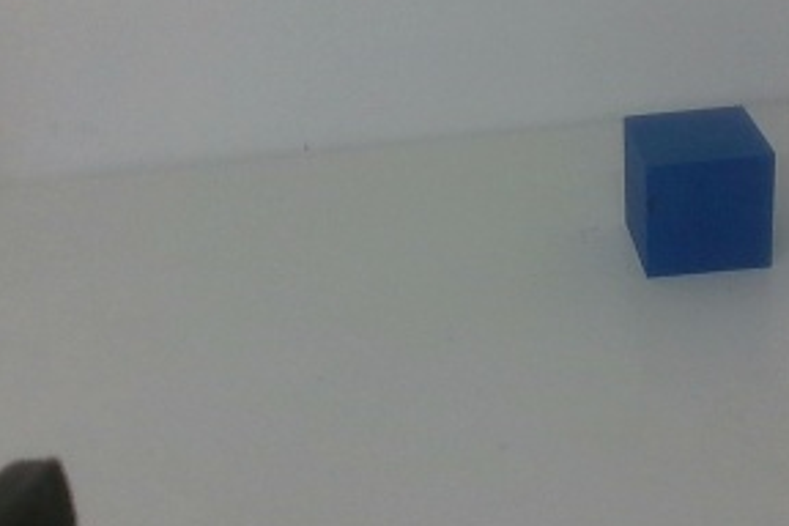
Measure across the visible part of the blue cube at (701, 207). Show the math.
True size ≈ 6.7 cm
Endpoints: (693, 110), (707, 268)
Apparent size = √((707 − 693)² + (268 − 110)²) = 159 px
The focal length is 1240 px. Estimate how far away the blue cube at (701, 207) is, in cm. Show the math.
Depth = focal length × true size ÷ apparent size = 1240 × 6.7 ÷ 159 = 52.3 cm
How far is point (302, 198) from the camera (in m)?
0.59
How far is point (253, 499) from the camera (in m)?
0.40
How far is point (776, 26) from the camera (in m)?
0.62
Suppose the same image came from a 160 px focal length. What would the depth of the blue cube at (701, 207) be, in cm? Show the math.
Depth = focal length × true size ÷ apparent size = 160 × 6.7 ÷ 159 = 6.7 cm
